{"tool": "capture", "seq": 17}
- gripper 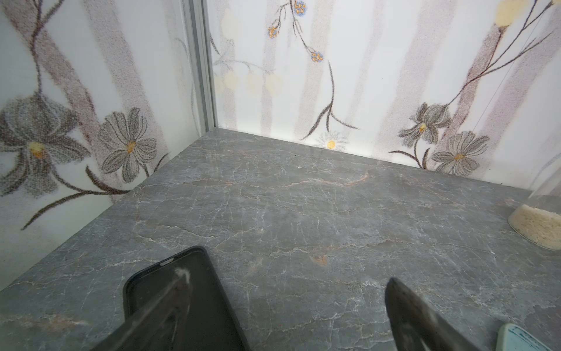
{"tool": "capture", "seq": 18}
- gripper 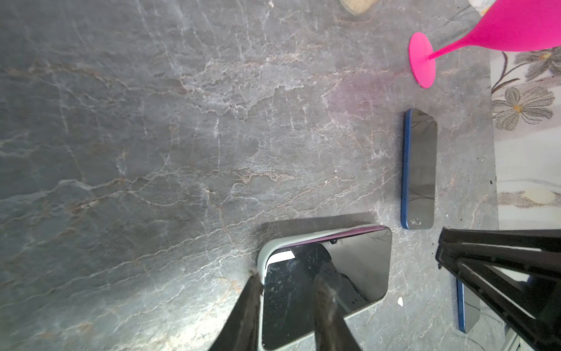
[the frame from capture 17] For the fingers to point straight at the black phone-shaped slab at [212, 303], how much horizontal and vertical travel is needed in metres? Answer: 0.068 meters to the left, 0.095 meters down
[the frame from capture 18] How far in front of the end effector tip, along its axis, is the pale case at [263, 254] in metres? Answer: 0.040 meters
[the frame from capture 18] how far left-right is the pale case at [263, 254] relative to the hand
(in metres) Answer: 0.016 meters to the left
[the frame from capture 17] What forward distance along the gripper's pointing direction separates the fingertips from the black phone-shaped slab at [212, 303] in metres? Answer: 0.051 meters
